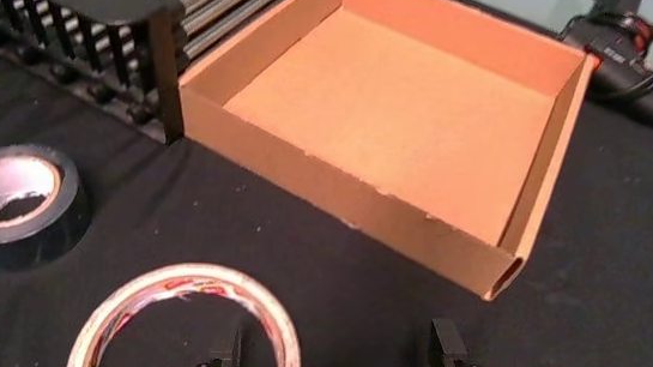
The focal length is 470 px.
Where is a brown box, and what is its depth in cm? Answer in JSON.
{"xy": [407, 112], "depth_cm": 32.3}
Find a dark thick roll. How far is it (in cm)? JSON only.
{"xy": [13, 205], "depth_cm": 24.1}
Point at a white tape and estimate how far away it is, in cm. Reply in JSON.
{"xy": [174, 281], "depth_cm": 21.9}
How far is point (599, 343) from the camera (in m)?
0.229
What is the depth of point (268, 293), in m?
0.222
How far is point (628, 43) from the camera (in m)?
0.336
